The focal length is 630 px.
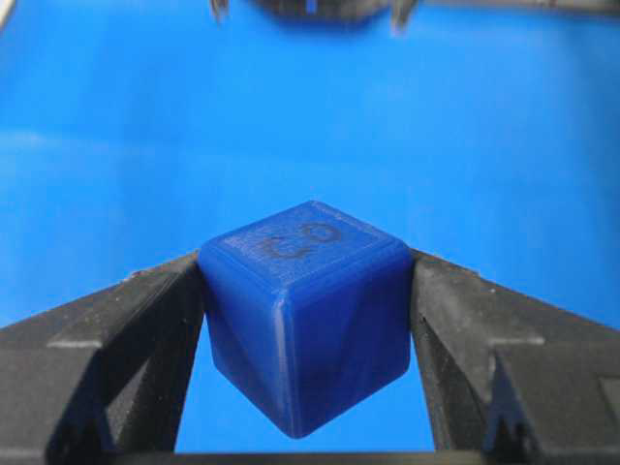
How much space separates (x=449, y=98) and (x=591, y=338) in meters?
0.539

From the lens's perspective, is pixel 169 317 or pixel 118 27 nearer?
pixel 169 317

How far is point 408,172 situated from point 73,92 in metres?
0.308

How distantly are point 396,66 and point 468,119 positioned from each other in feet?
0.303

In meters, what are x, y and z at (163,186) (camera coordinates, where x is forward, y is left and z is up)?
(0.516, 0.117, 0.045)

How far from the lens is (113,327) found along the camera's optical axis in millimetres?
96

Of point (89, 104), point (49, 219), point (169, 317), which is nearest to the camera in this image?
point (169, 317)

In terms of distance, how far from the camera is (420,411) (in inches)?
16.95

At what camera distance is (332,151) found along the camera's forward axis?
556 mm

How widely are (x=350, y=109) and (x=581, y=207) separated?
221 millimetres

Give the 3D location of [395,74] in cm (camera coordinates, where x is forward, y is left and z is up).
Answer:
(61.5, -8.7, 16.3)

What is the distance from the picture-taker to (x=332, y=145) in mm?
561

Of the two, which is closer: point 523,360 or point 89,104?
point 523,360

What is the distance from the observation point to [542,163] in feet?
1.844

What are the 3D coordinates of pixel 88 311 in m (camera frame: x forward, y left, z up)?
(0.104, 0.036, -0.012)

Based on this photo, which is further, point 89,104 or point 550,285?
point 89,104

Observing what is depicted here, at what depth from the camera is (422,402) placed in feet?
1.425

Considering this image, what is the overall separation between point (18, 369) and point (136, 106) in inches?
20.34

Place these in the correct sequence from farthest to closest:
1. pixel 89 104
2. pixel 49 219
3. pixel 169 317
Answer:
pixel 89 104
pixel 49 219
pixel 169 317

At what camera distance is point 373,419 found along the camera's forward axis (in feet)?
1.390

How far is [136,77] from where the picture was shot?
58.6 cm

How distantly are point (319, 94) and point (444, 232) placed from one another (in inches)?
7.21

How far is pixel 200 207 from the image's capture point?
0.508 meters
